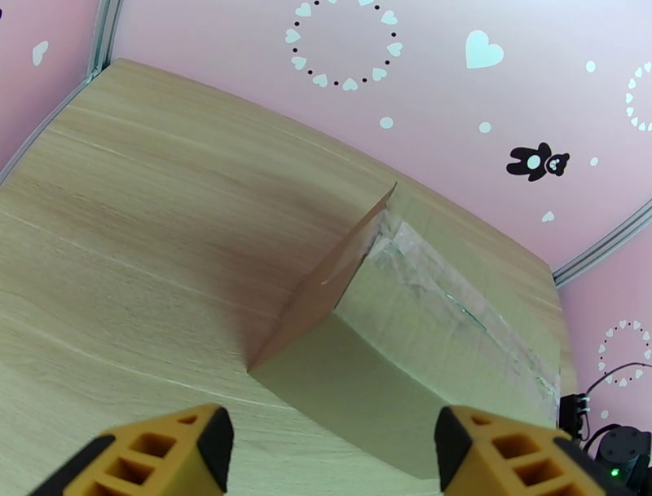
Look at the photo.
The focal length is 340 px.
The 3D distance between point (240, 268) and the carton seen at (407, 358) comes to 22 cm.
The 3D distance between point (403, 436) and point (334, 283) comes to 14 cm.
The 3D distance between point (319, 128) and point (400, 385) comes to 46 cm.
